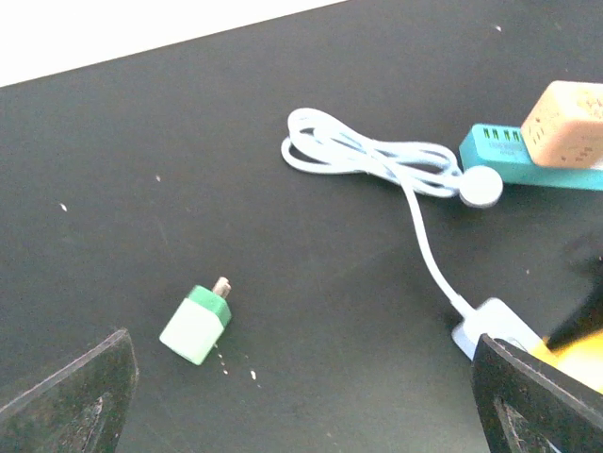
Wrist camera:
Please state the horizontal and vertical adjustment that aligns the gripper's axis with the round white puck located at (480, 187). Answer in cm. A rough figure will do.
right: 16 cm, down: 4 cm
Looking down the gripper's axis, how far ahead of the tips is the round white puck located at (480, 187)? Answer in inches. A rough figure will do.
10 in
